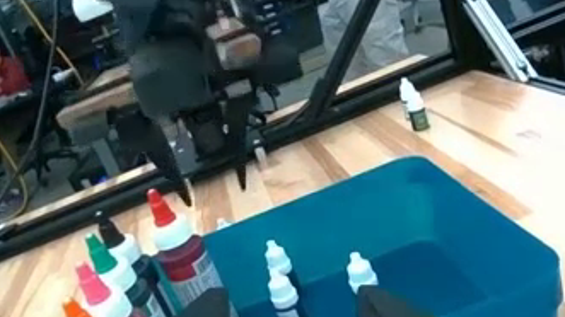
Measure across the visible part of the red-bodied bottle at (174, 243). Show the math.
True size ≈ 2.8 cm
Opposite edges: (159, 252), (195, 233)
Size in the image = √((195 - 159)² + (252 - 233)²) = 41 px
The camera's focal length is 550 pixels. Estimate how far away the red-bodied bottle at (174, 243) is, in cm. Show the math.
Distance from the camera = focal length · true size / size in the image = 550 · 2.8 / 41 = 37.6 cm
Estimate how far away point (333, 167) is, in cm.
63.2
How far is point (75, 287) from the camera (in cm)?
59.3
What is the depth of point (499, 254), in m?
0.327
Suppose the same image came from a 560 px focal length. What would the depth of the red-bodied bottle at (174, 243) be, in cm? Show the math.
Distance from the camera = focal length · true size / size in the image = 560 · 2.8 / 41 = 38.2 cm
